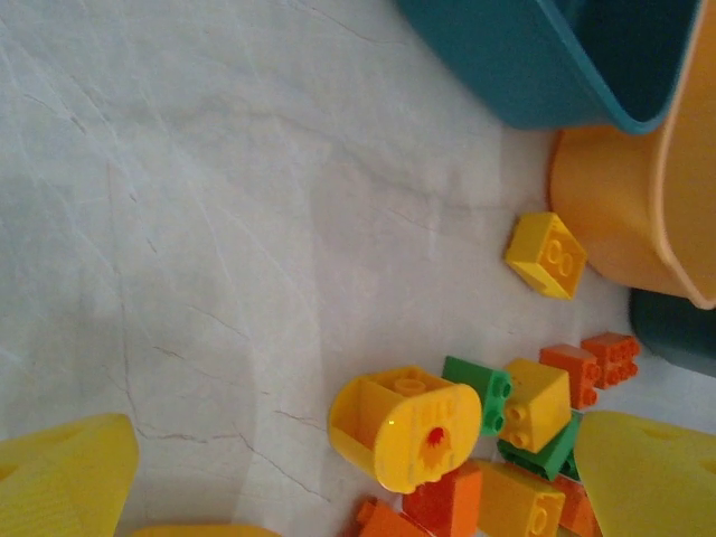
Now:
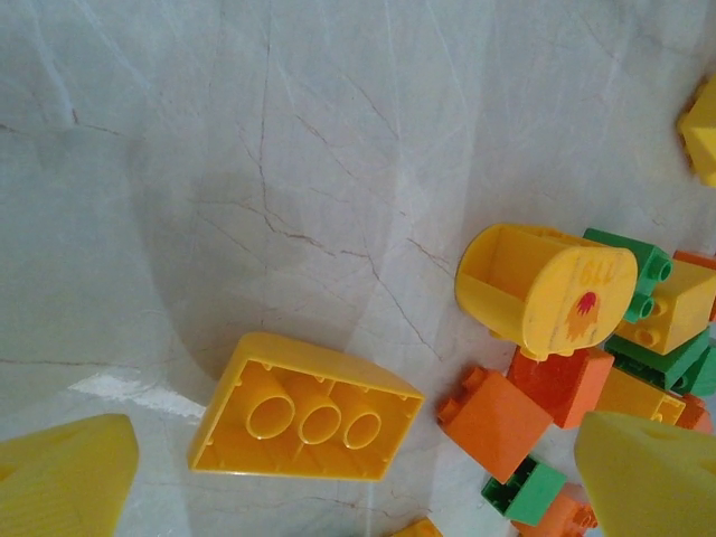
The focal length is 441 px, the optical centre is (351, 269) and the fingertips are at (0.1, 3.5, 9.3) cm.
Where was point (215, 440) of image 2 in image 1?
out of view
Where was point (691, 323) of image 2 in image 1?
[553, 420]
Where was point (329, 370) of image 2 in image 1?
out of view
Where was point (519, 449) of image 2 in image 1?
out of view
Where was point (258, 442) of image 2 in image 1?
out of view
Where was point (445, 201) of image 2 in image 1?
[303, 373]
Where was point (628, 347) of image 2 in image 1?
[513, 445]
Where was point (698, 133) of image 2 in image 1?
[520, 266]
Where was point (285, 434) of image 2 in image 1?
out of view
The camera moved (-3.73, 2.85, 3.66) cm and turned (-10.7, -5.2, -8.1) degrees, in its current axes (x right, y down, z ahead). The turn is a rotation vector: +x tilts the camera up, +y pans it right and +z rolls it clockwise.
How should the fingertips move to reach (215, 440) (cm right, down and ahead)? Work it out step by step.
Same point in image 1: out of view, so can't triangulate
Estimated depth ~ 10.8 cm
Right of the camera = (x - centre x) * depth / focal length = (215 - 351) * 10.8 / 441 = -3.3 cm
Down from the camera = (y - centre y) * depth / focal length = (440 - 269) * 10.8 / 441 = 4.2 cm
Offset = (right, down, depth) - fingertips = (-3.3, 4.2, 10.8) - (0.1, 3.5, 9.3) = (-3.4, 0.7, 1.5) cm
Between the fingers? maybe
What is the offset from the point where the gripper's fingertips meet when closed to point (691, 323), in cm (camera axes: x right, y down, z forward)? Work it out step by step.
Same point in image 1: (553, 420)
Lens distortion: small
Without the rotation = (553, 420) rotated by (10.7, 5.2, 8.1) degrees = (574, 366)
Shift in x = 574 - 691 = -117 px
Pixels from centre = 574 - 351 = 223 px
Depth = (focal length * move right - pixels from centre * move ahead) / shift = (441 * (-3.73) - 223 * 3.66) / (-117) = (-1644.93 - 816.18) / (-117) = -2461.11 / (-117) = 21.0 cm
Right of the camera ~ 16.5 cm
Down from the camera ~ 2.6 cm
Offset = (right, down, depth) - fingertips = (16.5, 2.6, 21.0) - (0.1, 3.5, 9.3) = (16.4, -0.9, 11.7) cm
Between the fingers? no
